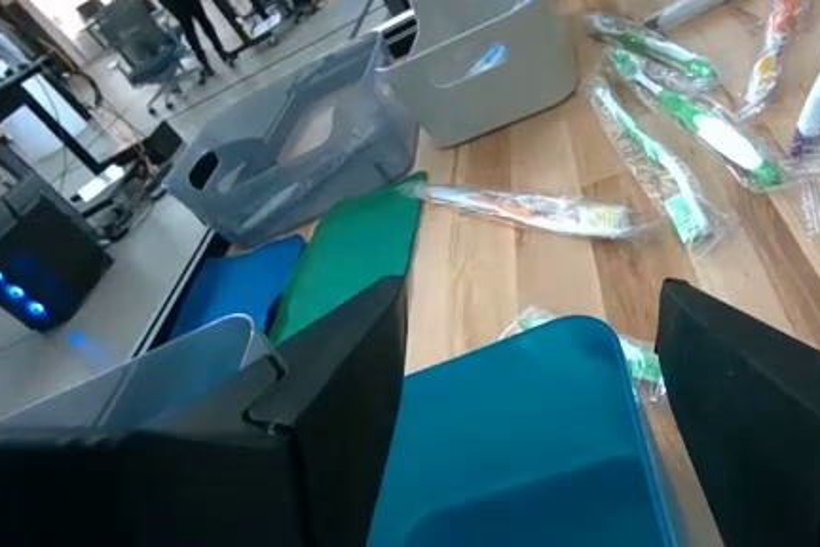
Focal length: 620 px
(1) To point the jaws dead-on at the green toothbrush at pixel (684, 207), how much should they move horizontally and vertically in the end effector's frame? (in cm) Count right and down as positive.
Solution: (9.0, 4.9)
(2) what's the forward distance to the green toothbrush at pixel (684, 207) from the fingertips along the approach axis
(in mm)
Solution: 196
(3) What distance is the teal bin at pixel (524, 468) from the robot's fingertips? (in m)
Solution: 0.147
